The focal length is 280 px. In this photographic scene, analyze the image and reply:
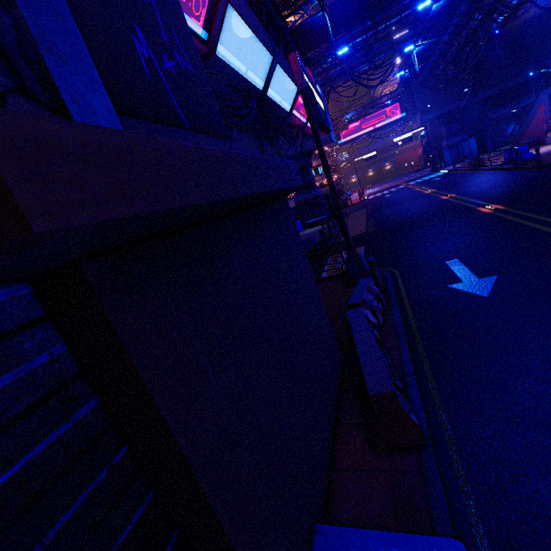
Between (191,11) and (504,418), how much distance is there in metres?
10.9

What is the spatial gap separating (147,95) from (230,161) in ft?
4.03

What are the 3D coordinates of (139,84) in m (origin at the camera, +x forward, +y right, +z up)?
(2.66, -1.32, 1.84)

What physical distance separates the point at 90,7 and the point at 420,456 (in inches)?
221

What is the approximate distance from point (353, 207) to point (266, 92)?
25532mm

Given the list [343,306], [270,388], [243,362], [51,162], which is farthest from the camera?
[343,306]

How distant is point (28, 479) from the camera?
1.23 metres

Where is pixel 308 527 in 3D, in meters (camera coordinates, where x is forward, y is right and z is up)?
(2.66, 0.32, -2.43)

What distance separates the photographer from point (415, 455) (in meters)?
3.33

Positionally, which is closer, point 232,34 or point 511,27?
point 232,34

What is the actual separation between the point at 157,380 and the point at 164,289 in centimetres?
54

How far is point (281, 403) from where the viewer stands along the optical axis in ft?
9.07

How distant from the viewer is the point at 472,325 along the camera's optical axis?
5.52 m

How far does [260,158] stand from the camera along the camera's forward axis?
10.3 ft

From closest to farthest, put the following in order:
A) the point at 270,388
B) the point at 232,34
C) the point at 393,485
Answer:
the point at 270,388, the point at 393,485, the point at 232,34

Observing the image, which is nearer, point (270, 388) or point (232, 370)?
point (232, 370)

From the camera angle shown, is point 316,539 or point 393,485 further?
point 393,485

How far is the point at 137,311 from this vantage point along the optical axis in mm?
1527

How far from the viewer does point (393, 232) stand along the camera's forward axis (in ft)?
49.5

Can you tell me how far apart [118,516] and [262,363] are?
55.6 inches

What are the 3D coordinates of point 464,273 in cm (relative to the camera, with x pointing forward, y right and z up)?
(771, 529, 6)

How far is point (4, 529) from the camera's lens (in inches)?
44.5

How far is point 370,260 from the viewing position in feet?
25.3
